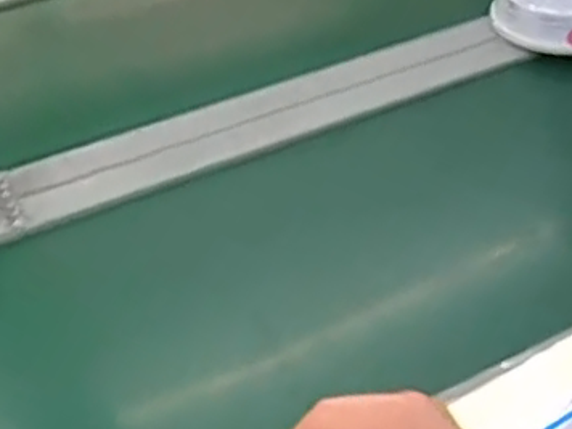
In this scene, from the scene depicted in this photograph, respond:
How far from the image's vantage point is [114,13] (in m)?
1.118

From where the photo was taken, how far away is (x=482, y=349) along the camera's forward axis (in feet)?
4.404

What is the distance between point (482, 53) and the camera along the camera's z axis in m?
0.895

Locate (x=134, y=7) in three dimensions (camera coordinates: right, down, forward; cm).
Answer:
(-18.7, -25.7, 112.7)

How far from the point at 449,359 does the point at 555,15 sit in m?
0.629

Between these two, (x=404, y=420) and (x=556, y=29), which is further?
(x=556, y=29)

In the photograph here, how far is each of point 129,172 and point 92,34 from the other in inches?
14.57

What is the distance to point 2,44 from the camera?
1054 mm

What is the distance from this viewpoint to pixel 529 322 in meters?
1.334

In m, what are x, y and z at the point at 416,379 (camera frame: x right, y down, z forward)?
(0.195, 0.245, 1.341)

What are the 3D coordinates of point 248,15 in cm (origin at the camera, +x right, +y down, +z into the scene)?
(-5.1, -26.8, 121.5)

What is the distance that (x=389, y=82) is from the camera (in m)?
0.930

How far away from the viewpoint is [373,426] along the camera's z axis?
454mm

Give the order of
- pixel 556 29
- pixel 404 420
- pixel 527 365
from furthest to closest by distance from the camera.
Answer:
pixel 556 29 > pixel 527 365 > pixel 404 420

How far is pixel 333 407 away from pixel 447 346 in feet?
2.949

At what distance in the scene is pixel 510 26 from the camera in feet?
2.898

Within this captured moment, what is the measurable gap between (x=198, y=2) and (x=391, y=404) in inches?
31.97

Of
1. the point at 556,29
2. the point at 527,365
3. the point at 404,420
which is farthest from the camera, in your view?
the point at 556,29

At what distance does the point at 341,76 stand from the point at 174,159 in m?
0.206

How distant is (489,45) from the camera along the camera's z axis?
892 millimetres

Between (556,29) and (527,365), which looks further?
(556,29)

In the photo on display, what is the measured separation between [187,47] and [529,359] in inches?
28.91
